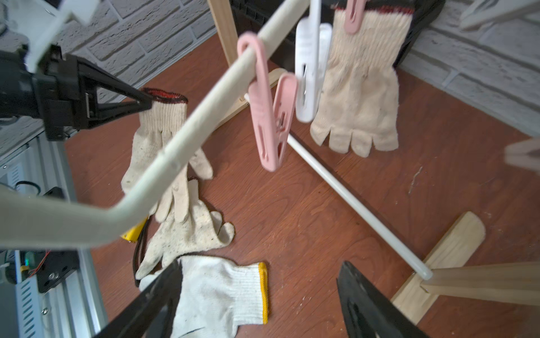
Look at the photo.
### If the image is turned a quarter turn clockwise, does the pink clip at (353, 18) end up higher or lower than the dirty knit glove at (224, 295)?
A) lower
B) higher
A

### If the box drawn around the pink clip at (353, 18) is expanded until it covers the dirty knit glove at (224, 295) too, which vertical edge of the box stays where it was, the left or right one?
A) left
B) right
B

